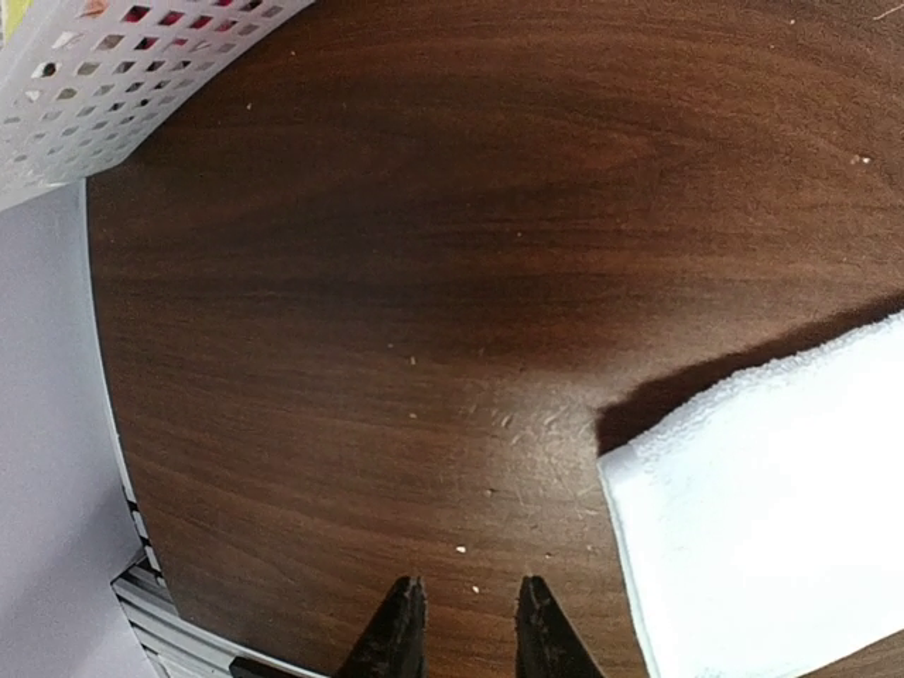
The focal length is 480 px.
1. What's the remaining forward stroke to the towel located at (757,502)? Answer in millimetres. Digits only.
46
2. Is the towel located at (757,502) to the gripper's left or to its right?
right
